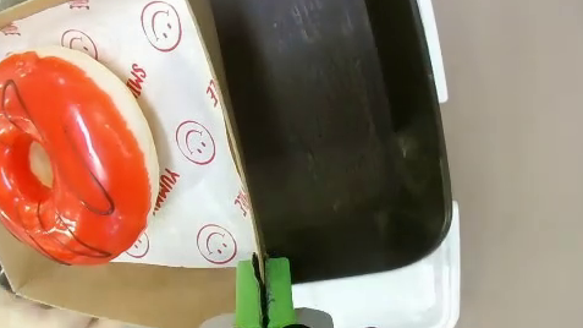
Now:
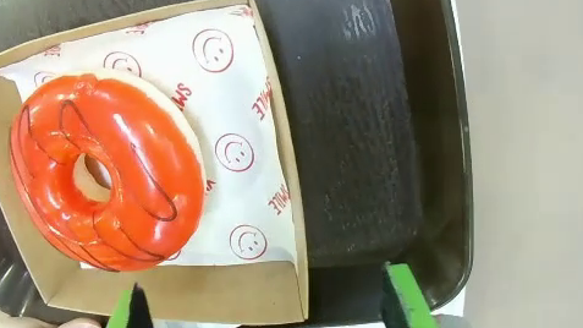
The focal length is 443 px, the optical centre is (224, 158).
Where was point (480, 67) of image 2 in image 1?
[464, 60]
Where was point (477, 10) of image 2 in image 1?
[457, 4]
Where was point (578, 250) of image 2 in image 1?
[576, 237]
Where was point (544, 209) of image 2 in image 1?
[538, 198]
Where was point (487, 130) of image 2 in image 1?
[474, 122]
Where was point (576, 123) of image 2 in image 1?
[565, 110]
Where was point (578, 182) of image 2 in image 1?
[571, 170]
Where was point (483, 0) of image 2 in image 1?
out of view
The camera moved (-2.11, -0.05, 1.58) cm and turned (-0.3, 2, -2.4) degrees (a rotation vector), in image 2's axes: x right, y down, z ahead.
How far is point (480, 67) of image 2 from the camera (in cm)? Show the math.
In image 1: (464, 60)
Lens distortion: too large to triangulate
Depth by eye ≈ 34.1 cm
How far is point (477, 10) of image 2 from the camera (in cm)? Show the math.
In image 1: (457, 4)
Lens distortion: too large to triangulate
Depth by eye ≈ 32.4 cm
